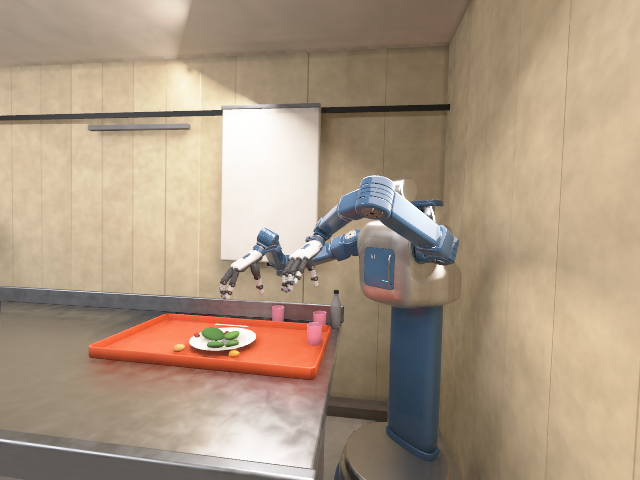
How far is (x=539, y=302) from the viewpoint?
1.038 metres

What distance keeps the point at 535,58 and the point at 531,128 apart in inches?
9.91

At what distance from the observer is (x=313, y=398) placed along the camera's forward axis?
932 mm

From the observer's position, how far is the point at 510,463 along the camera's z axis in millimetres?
1196

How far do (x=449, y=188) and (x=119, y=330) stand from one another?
84.72 inches

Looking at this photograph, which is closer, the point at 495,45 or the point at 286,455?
the point at 286,455

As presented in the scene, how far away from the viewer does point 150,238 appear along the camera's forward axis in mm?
2595

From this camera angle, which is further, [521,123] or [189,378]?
[521,123]

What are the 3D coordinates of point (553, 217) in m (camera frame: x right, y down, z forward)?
(0.753, -0.073, 0.977)

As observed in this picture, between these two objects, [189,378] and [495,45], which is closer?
[189,378]

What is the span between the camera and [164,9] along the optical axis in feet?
6.370

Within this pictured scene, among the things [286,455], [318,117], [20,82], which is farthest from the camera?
[20,82]

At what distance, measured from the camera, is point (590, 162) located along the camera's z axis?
827 mm

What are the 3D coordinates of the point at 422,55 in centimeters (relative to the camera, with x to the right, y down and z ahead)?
(76.6, -137.8, 226.5)

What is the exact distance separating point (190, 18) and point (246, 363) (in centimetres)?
221.7

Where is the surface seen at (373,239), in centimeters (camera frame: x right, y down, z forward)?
(25.1, -0.2, 142.1)

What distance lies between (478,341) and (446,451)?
3.135 ft

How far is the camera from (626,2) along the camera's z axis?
0.728m

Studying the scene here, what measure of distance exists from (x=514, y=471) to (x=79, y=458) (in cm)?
143.0

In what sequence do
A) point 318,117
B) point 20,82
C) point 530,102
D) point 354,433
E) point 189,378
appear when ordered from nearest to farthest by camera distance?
point 189,378, point 530,102, point 354,433, point 318,117, point 20,82

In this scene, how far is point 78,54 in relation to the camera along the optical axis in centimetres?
248.6

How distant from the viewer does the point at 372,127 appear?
232.9 cm

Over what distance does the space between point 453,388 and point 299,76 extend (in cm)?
248.5
